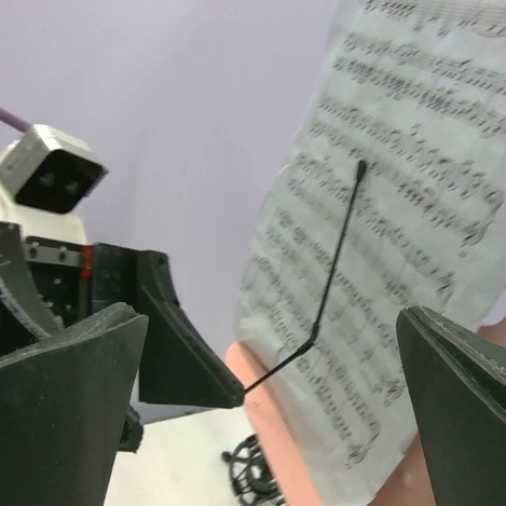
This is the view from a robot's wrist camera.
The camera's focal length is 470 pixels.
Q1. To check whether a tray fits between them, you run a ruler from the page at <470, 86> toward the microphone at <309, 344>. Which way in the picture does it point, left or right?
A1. Left.

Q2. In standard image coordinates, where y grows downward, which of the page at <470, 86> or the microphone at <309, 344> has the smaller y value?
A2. The page.

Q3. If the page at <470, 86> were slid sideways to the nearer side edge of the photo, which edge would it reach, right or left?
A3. Right.

